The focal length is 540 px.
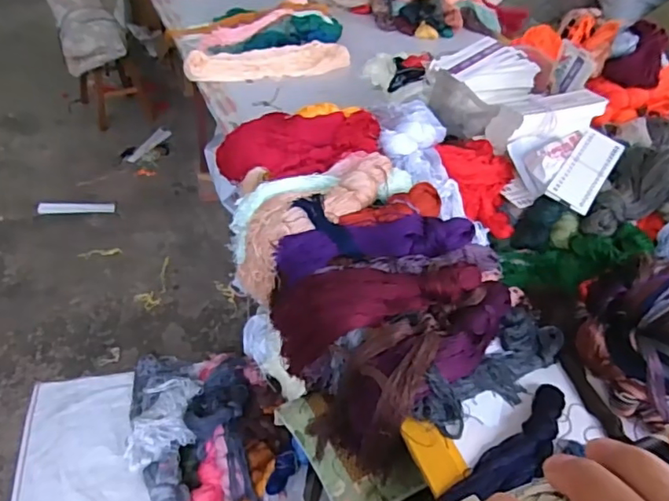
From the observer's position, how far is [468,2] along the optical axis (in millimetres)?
2179

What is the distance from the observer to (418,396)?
0.824m

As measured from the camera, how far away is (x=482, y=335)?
0.905 metres

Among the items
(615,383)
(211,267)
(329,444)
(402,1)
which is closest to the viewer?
(615,383)

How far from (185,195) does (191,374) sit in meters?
0.899

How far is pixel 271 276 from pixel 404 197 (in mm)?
296

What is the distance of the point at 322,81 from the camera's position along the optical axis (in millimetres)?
1769

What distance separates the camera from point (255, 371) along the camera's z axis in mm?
1518

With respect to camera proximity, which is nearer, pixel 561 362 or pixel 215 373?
pixel 561 362

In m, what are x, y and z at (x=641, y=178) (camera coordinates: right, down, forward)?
(0.642, -0.151, 1.146)

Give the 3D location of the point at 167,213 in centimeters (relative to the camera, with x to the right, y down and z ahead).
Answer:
(-65.4, -14.3, 212.7)

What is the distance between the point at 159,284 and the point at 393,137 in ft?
3.381

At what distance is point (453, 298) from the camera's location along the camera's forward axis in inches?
35.94

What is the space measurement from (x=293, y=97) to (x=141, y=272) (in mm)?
781

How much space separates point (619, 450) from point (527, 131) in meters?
1.097

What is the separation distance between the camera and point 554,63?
1450mm

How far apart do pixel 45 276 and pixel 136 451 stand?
0.829 m

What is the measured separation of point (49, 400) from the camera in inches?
59.15

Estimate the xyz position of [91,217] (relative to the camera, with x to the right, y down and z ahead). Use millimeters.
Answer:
(-935, -125, 2084)

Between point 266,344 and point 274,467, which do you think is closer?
point 274,467

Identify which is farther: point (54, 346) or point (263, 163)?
point (54, 346)

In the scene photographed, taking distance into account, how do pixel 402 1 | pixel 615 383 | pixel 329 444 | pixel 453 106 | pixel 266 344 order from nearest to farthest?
1. pixel 615 383
2. pixel 329 444
3. pixel 453 106
4. pixel 266 344
5. pixel 402 1

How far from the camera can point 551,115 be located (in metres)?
1.228
